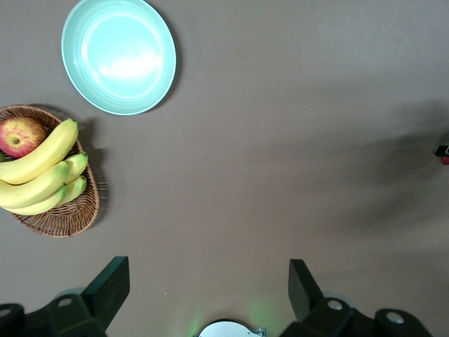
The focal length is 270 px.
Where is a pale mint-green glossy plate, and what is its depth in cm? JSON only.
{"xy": [117, 45], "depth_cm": 47.8}
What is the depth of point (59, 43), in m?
0.48
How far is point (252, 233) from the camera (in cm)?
60.0
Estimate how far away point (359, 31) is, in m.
0.47
